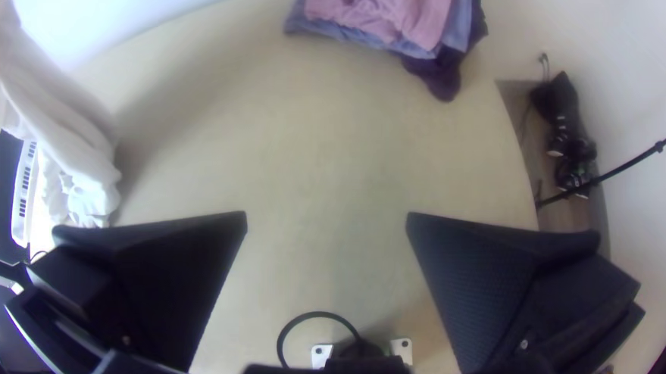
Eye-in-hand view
Operator: Report the depth difference of the spot at (523,106) with respect to the spot at (257,36).
Robot: 31.4 inches
Operator: From the camera, how far is the spot at (189,213)?
Robot: 12.8 inches
Operator: dist the spot at (189,213) to the spot at (433,266)?
Robot: 13.2 inches
Operator: Let me know the depth of the spot at (369,14).
Robot: 11.3 inches
Operator: how far between the spot at (523,92) and the spot at (517,68)
Robot: 10.7 inches
Operator: In terms of distance from the camera, by what margin does the spot at (523,92) exceed the spot at (433,266)?
Robot: 43.1 inches
Operator: Tell me the distance from the viewpoint to the spot at (517,68).
Robot: 39.4 inches
